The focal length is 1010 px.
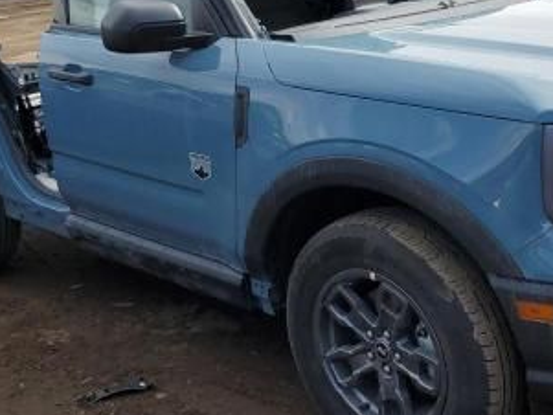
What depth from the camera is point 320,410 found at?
3479mm

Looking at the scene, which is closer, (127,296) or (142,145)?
(142,145)

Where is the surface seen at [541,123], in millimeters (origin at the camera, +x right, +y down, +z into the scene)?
(694, -219, 2587)

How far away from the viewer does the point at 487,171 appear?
270 cm

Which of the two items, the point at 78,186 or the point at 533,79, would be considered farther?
the point at 78,186

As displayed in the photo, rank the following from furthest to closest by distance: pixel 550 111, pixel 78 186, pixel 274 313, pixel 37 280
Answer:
pixel 37 280 > pixel 78 186 > pixel 274 313 > pixel 550 111

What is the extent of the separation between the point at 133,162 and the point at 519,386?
5.94ft

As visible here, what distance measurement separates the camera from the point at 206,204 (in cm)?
369

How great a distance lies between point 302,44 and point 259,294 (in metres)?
0.92

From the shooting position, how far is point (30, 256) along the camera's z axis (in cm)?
582

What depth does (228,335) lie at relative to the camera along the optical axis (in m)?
4.52

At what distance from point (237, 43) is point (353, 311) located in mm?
1010

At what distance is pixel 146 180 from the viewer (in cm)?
396

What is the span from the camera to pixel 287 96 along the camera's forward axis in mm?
3260

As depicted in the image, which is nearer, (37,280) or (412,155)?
(412,155)

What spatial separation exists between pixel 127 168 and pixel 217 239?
576mm

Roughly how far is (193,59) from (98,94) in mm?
637

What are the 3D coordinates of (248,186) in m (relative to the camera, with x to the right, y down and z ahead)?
(-0.09, -0.07, 3.45)

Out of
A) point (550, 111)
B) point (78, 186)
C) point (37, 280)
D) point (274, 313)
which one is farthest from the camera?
point (37, 280)

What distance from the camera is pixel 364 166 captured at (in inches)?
118

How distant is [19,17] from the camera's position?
2178 centimetres

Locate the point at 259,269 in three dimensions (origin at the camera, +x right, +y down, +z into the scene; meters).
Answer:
(-0.06, 0.22, 3.57)

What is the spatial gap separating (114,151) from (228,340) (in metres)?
1.00
